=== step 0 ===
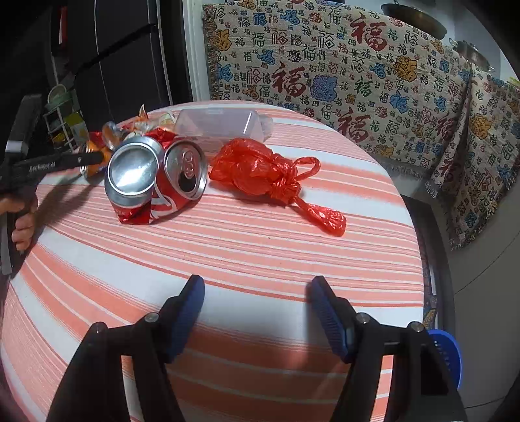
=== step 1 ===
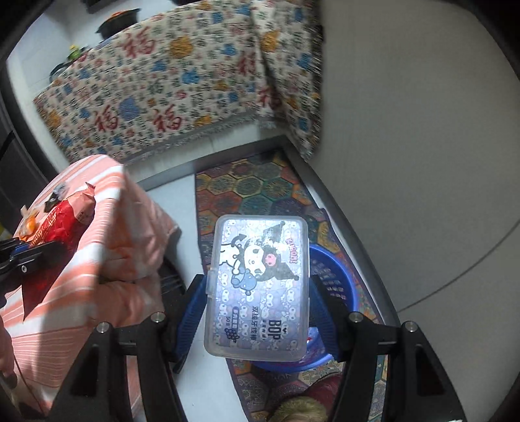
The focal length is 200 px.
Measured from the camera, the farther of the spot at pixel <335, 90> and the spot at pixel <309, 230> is the spot at pixel <309, 230>.
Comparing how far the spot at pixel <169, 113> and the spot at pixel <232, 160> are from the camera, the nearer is the spot at pixel <169, 113>.
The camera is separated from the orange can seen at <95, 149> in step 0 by 200 millimeters.
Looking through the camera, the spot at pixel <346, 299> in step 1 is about 336 millimeters away.
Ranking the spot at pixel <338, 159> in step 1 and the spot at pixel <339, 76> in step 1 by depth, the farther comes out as the spot at pixel <338, 159> in step 1.
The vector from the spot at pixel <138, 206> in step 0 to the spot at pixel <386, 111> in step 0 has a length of 730 millimeters.
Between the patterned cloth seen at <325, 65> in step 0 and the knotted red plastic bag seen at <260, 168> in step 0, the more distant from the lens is the patterned cloth.
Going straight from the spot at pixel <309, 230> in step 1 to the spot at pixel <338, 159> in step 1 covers 267 millimeters.
